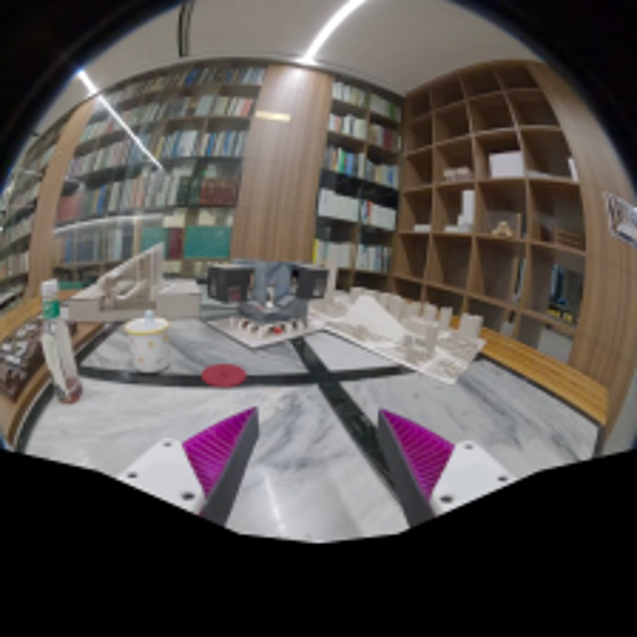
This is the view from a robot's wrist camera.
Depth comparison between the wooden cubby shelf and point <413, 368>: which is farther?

the wooden cubby shelf

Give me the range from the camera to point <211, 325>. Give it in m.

approximately 0.71 m

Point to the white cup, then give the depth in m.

<146, 345>, 0.38 m

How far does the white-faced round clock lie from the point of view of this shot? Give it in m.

not in view

